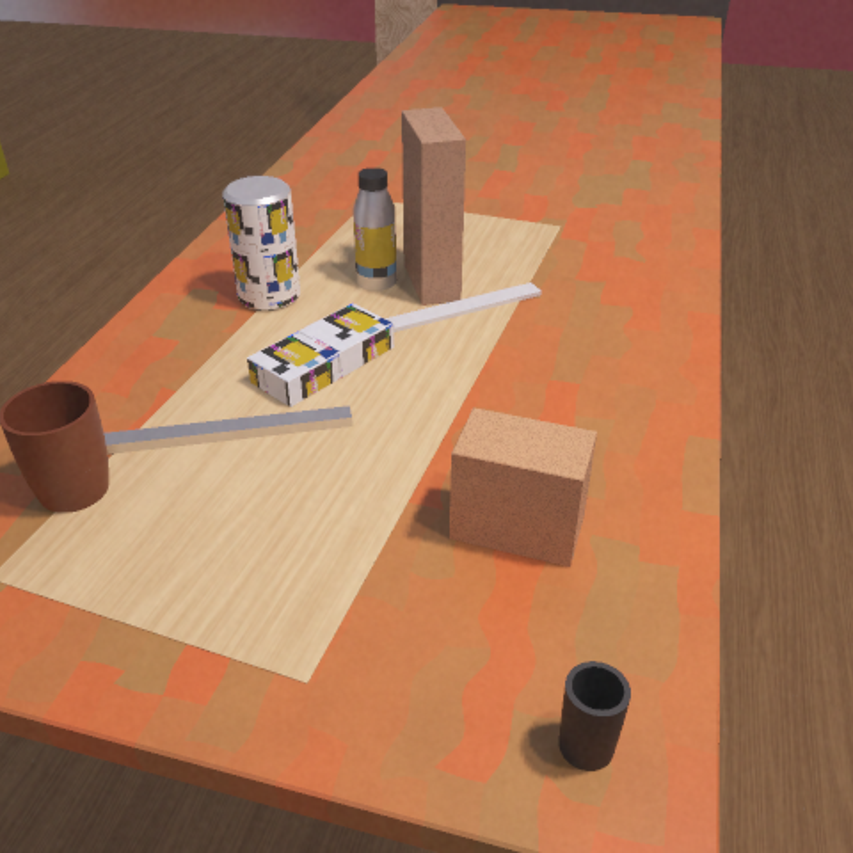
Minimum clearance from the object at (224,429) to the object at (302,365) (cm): 1.9
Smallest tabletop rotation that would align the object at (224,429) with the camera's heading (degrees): 79
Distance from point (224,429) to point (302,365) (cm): 9.3
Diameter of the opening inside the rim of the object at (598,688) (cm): 2.8
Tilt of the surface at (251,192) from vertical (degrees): 88
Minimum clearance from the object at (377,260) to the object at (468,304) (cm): 6.3
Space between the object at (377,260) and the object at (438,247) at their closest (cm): 1.4
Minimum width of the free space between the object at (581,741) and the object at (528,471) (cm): 12.3
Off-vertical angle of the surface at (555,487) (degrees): 0
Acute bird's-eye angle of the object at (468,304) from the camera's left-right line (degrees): 26
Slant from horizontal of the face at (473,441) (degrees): 0
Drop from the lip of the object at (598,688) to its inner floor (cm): 5.3
